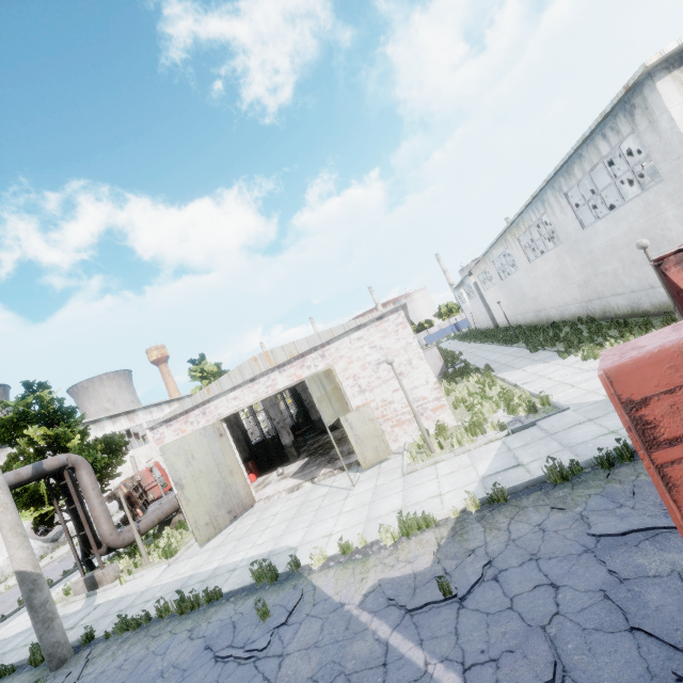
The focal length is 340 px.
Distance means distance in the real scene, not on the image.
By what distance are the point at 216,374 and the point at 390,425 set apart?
20.3 m

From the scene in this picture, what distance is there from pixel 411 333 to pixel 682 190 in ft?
32.2

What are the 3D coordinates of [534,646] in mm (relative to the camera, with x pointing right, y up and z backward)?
(2127, -3365, -3771)

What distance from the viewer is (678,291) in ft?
21.2

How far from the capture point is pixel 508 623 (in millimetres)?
4238

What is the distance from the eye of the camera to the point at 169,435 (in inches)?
609

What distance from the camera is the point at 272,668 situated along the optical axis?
17.3ft

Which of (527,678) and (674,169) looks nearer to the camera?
(527,678)

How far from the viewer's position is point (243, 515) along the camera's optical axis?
13.9 m

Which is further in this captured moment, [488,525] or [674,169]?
[674,169]

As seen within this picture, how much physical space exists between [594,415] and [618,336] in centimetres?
772

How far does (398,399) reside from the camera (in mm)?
13336

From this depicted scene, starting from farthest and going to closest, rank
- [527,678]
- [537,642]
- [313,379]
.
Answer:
[313,379], [537,642], [527,678]

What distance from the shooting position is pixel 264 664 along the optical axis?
5.44 meters

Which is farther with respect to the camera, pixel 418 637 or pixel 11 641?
pixel 11 641

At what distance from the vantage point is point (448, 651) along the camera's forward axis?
424 cm

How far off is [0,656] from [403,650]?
1467cm

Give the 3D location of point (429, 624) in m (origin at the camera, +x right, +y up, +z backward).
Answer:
(1.22, -3.94, -4.75)

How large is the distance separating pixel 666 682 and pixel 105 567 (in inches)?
673

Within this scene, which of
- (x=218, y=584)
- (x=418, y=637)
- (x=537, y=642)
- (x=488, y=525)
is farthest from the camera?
(x=218, y=584)

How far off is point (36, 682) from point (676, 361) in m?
12.4

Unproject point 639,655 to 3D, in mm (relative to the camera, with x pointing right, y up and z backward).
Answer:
(2893, -3049, -3312)

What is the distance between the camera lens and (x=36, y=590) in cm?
862
